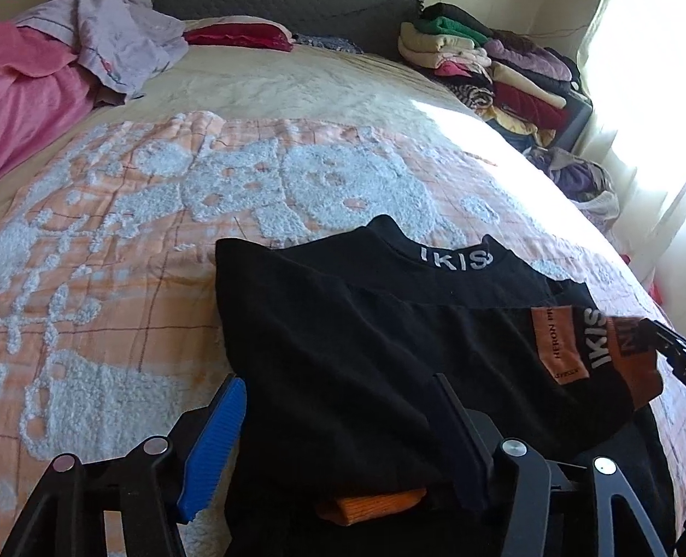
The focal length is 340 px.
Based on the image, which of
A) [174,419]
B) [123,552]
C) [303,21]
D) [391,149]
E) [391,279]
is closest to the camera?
[123,552]

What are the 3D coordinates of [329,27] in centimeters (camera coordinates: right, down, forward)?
(-5.8, -135.0, 143.7)

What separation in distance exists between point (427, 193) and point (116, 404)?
40.2cm

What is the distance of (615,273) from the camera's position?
44.4cm

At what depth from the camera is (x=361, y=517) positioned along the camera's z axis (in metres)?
0.123

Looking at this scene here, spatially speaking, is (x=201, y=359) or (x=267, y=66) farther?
(x=267, y=66)

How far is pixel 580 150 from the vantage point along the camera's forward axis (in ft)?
4.772

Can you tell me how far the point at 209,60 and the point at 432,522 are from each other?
1133 millimetres

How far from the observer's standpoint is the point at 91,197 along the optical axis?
0.260m

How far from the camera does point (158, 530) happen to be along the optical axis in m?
0.042

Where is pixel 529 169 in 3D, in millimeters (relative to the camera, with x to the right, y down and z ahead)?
(457, -274, 707)

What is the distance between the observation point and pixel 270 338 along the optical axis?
6.93 inches

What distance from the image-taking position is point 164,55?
60.3 cm

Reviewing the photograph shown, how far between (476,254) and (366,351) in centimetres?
17.6

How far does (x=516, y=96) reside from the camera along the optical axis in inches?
53.71

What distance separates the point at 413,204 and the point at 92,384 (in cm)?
36.1

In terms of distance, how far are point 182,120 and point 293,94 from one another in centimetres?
32.8

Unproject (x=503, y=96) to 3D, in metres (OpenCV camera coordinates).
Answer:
(0.804, -0.921, 1.373)

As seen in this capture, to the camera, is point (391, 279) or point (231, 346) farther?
point (391, 279)

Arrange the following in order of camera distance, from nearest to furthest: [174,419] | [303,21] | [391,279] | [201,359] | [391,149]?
[174,419] → [201,359] → [391,279] → [391,149] → [303,21]

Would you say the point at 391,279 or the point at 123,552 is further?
the point at 391,279

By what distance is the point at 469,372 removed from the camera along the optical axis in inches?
7.99

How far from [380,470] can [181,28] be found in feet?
5.048
